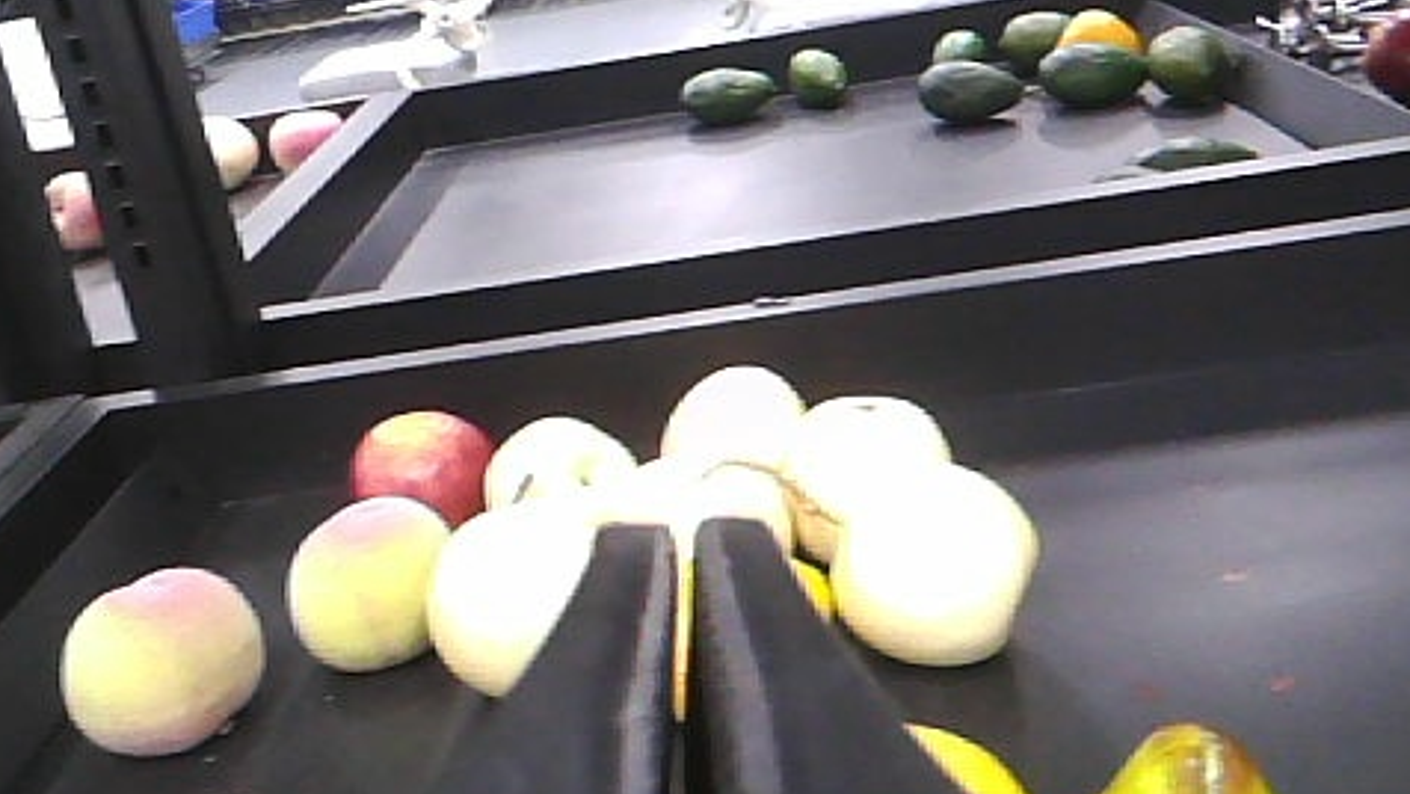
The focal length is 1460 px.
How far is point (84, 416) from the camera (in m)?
0.870
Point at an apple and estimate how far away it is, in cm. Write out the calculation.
Position in the image: (161, 662)
Edge pixels: (126, 584), (198, 746)
Apparent span = √((198 - 126)² + (746 - 584)²) = 177 px
Real span ≈ 7.8 cm
Distance = focal length · real span / apparent span = 1460 · 7.8 / 177 = 64.3 cm
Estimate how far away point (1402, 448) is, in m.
0.704
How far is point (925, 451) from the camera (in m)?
0.663
